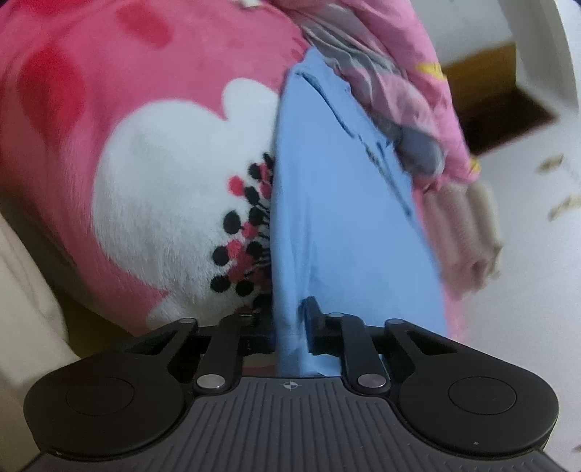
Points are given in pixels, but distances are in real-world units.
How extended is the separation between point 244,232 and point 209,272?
1.04 inches

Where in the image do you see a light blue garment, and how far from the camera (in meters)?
[341,218], 0.211 meters

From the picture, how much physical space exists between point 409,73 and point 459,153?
0.38 meters

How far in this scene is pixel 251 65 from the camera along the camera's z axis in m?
0.19

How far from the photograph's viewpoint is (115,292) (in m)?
0.12

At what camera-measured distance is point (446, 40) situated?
1668mm

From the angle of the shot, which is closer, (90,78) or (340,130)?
(90,78)

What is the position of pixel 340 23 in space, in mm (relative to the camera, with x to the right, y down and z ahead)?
(100, -441, 422)

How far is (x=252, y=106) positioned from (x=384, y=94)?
49.9 centimetres

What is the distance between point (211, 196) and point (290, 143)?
83mm

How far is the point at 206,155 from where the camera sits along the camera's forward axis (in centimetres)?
12.2

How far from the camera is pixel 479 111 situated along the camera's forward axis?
214.0 cm

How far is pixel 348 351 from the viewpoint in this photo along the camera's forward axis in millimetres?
74

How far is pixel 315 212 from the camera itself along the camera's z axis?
0.592 ft

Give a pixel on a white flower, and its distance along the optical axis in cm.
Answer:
(145,163), 10.0 cm

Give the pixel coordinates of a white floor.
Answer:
[526,272]

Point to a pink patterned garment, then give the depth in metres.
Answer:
[399, 72], 0.534 metres

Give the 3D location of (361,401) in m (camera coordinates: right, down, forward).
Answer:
(0.016, 0.038, 0.053)

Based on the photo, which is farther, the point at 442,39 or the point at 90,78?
the point at 442,39

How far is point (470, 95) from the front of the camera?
1.98 m

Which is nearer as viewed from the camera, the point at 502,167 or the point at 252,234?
the point at 252,234
